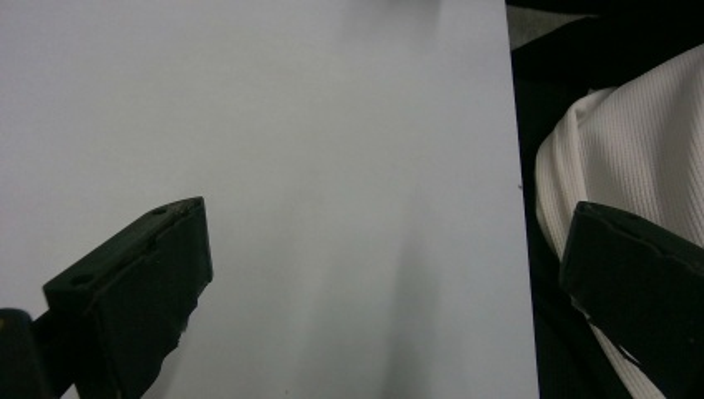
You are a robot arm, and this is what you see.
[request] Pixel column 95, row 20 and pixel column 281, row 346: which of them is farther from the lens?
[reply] pixel column 95, row 20
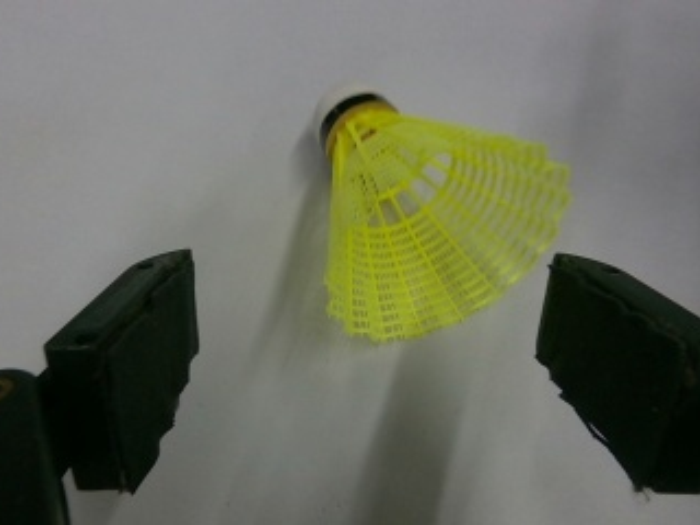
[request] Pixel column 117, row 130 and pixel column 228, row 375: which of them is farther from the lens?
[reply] pixel column 117, row 130
